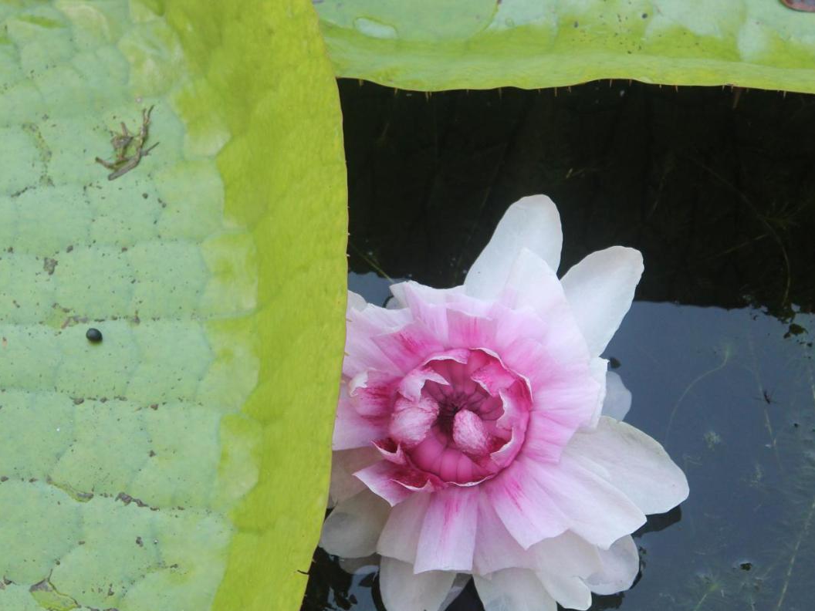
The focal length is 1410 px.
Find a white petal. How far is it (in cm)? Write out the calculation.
Location: (632, 464)
Endpoints: (578, 432), (684, 499)
Span in pixels = sqrt((684 - 578)^2 + (499 - 432)^2) = 125 px
True span: about 7.2 cm
Depth = focal length * true span / span in pixels = 1410 * 7.2 / 125 = 81.2 cm
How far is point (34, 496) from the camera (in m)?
0.716
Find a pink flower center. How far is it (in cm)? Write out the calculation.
Location: (458, 417)
Endpoints: (388, 458), (521, 379)
Span in pixels = sqrt((521 - 388)^2 + (458 - 379)^2) = 155 px
True span: about 8.4 cm
Depth = focal length * true span / span in pixels = 1410 * 8.4 / 155 = 76.4 cm
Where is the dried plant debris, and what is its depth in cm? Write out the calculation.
Location: (128, 148)
Endpoints: (108, 179), (154, 106)
Span in pixels = sqrt((154 - 108)^2 + (179 - 106)^2) = 86 px
True span: about 4.6 cm
Depth = focal length * true span / span in pixels = 1410 * 4.6 / 86 = 75.4 cm
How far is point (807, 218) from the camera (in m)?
0.908
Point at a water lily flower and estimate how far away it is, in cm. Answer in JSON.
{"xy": [496, 436], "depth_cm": 76.9}
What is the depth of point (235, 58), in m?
0.729
